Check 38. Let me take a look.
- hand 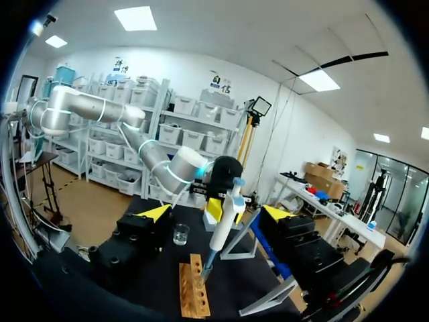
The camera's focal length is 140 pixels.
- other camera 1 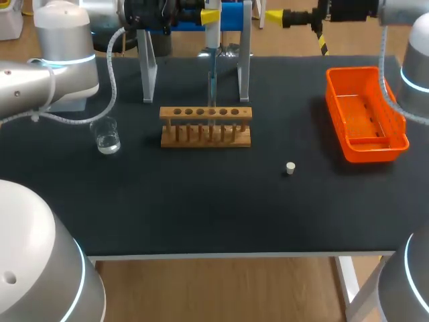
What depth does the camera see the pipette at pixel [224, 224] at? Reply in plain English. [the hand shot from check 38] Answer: Seen from the camera, the pipette at pixel [224, 224] lies at a depth of 0.21 metres.
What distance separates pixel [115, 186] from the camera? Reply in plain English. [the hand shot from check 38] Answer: The camera is separated from pixel [115, 186] by 1.75 metres.
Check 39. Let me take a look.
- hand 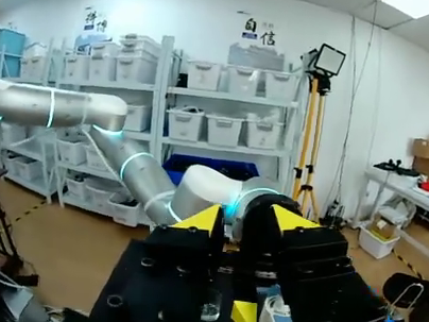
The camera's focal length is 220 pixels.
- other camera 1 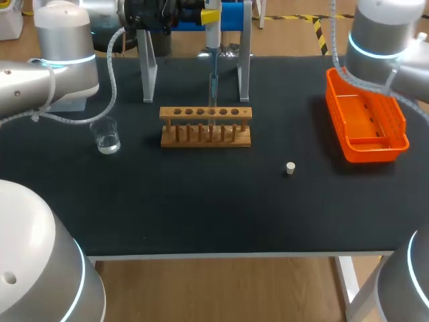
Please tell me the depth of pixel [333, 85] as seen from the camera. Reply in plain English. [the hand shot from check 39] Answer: Pixel [333, 85] has a depth from the camera of 2.17 metres.
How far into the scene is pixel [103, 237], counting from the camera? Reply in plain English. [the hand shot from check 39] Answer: Seen from the camera, pixel [103, 237] lies at a depth of 1.82 metres.
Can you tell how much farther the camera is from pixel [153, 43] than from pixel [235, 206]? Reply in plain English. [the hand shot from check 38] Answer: The additional distance from the camera to pixel [153, 43], beyond pixel [235, 206], is 1.56 metres.
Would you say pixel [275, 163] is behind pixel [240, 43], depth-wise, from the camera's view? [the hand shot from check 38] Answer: Yes.
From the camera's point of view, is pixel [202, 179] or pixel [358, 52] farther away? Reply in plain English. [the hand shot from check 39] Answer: Comparing pixel [202, 179] and pixel [358, 52], the more distant object is pixel [358, 52].
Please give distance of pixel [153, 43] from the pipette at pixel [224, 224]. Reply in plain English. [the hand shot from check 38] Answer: The pipette at pixel [224, 224] lies at a distance from pixel [153, 43] of about 2.91 metres.
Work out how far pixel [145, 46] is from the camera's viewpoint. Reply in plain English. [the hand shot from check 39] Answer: The estimated depth of pixel [145, 46] from the camera is 1.70 metres.
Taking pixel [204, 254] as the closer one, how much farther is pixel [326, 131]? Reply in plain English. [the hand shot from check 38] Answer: The camera's distance to pixel [326, 131] is greater than its distance to pixel [204, 254] by 2.50 metres.
